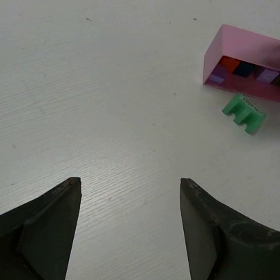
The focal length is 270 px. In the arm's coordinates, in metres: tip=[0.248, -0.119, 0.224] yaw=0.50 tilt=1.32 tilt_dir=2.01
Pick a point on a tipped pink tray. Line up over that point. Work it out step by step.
Tipped pink tray: pixel (256, 50)
Where the gripper would land: (94, 236)
Offset right in the image ≈ 0.221 m
Offset up in the image ≈ 0.277 m
Image right, in the arm's axes = (cos(yaw), sin(yaw)) = (cos(0.50), sin(0.50)) = (0.878, 0.479)
Image up, in the arm's axes = (-sin(yaw), cos(yaw)) = (-0.479, 0.878)
Move = offset right × image right + offset up × image up = 0.221 × (0.878, 0.479) + 0.277 × (-0.479, 0.878) = (0.061, 0.349) m
Goal = tip + move = (0.248, -0.119) + (0.061, 0.349) = (0.309, 0.230) m
Length of the move = √(0.061² + 0.349²) = 0.354 m
Lined up already (within 0.02 m)? 0.354 ≥ 0.02, so no
